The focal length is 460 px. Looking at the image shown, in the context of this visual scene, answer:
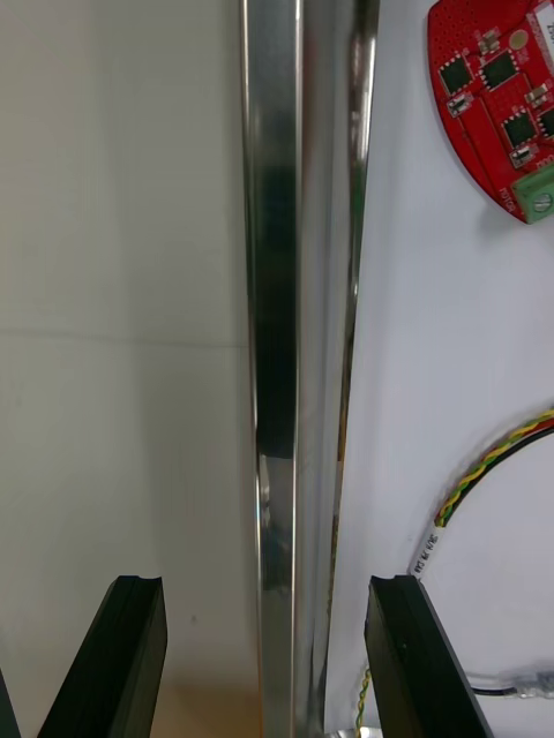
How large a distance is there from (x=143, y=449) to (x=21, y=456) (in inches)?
1.94

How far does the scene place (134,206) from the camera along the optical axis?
0.413ft

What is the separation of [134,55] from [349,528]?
5.94 inches

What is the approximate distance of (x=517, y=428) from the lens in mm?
132

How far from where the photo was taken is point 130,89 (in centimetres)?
11.5

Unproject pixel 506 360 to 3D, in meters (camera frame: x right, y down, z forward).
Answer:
(0.066, -0.002, 0.125)

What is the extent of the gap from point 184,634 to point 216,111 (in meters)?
0.194

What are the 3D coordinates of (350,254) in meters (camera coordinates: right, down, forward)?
(0.022, -0.030, 0.119)

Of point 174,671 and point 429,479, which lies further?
point 174,671

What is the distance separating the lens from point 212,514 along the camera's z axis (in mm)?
163

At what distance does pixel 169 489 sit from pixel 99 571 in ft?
0.185

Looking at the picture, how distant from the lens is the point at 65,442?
16.0 cm

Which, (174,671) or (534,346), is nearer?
(534,346)

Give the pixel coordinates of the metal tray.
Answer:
(275, 288)

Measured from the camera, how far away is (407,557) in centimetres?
15.4

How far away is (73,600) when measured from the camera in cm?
19.2

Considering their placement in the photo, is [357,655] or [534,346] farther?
[357,655]

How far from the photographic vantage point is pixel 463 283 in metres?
0.119
